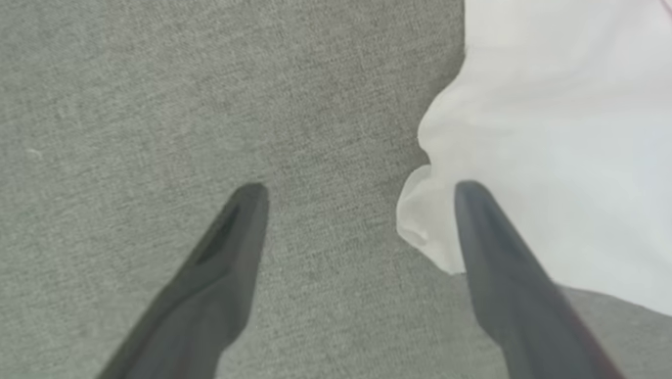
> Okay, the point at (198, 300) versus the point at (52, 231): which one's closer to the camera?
point at (198, 300)
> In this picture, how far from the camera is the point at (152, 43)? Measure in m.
0.170
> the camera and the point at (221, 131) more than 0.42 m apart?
No.
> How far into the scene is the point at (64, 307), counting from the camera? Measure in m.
0.187
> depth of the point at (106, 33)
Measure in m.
0.172
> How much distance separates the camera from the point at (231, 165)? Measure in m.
0.171
